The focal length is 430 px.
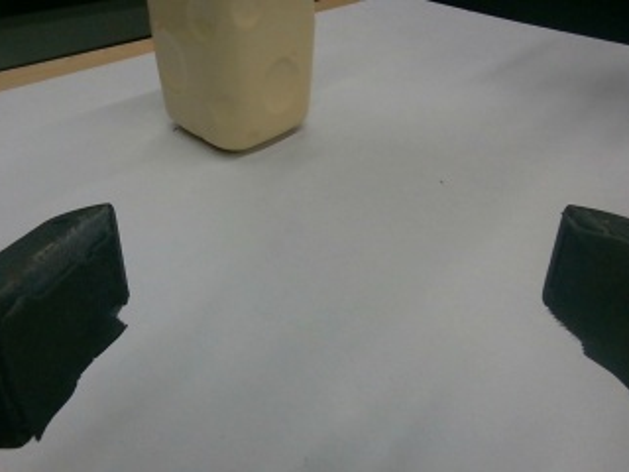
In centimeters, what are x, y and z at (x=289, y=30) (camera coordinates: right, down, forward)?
(-1.4, -12.0, 24.8)

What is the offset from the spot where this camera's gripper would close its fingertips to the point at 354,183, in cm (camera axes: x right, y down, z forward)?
(2.3, -2.8, 16.1)

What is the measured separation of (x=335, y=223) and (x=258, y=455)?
0.422 feet

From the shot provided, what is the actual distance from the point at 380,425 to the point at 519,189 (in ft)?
0.628

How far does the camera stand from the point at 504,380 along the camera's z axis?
171 mm

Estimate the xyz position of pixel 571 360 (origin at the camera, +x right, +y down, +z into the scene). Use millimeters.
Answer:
(108, 52, 180)

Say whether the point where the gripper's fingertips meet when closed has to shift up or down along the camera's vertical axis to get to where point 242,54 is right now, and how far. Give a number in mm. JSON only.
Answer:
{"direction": "up", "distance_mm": 96}

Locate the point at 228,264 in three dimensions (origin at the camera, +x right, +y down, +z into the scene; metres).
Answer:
(-0.042, 0.014, 0.208)

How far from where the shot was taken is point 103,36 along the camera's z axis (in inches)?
61.09

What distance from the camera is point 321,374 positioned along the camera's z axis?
167 mm

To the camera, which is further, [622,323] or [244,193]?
[244,193]

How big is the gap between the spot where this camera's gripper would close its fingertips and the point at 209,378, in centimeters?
9.0

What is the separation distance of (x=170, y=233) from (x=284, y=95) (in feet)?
0.383

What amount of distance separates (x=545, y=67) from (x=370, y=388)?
0.427m

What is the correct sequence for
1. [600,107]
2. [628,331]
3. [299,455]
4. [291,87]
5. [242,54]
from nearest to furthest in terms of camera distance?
[628,331], [299,455], [242,54], [291,87], [600,107]

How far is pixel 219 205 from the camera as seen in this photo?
0.794ft

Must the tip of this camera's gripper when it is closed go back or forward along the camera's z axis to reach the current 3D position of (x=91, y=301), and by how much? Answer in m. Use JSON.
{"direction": "back", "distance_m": 0.033}

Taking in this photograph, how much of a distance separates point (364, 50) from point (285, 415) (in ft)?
1.333

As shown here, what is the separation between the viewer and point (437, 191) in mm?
268

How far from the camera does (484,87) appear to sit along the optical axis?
15.82 inches

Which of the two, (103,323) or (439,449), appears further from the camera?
(439,449)

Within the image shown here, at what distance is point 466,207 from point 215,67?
0.167 meters

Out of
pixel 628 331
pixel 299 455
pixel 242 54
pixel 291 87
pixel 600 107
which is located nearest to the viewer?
pixel 628 331

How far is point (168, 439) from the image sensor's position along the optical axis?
5.64 inches

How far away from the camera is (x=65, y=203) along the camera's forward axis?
23.5 cm

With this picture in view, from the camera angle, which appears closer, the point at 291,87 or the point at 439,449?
the point at 439,449

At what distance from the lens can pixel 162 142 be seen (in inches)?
11.41
